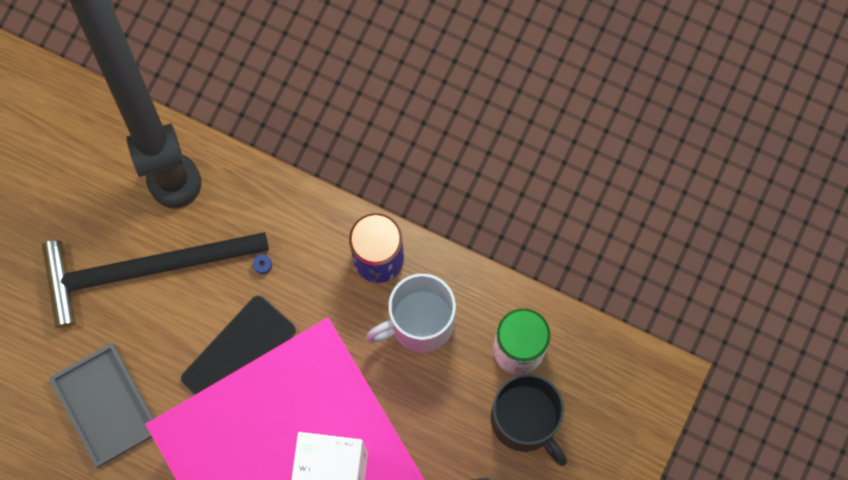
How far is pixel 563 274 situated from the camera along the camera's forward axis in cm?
300.4

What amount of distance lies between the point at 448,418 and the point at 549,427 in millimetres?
129

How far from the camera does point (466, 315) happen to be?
2.134 meters

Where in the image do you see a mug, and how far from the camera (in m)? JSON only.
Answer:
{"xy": [528, 415], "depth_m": 2.102}

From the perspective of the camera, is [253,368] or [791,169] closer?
[253,368]

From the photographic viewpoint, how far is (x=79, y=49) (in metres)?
3.102

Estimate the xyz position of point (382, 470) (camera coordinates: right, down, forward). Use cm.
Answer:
(-4.7, 26.0, 186.3)

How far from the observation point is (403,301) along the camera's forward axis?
213.5 centimetres

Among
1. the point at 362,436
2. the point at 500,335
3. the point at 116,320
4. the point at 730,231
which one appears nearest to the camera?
the point at 362,436

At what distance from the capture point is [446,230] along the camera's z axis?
3023 mm

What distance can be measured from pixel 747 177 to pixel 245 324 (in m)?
1.254

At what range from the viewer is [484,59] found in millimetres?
3093

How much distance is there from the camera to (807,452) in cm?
293.1

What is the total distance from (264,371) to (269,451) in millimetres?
92

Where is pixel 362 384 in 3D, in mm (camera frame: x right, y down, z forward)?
(-70, 165, 1884)

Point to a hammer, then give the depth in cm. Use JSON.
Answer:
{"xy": [132, 268], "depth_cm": 212.5}

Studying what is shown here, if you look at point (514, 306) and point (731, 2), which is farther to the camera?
point (731, 2)

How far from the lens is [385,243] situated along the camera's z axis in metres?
2.031

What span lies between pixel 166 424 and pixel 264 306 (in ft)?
0.971
